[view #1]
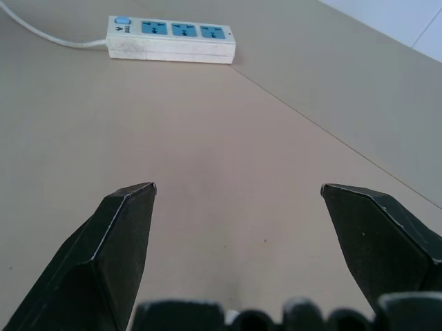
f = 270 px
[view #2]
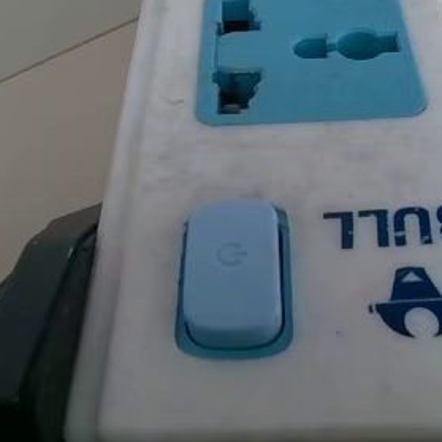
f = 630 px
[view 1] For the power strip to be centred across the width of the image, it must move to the right.
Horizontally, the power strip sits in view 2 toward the right.
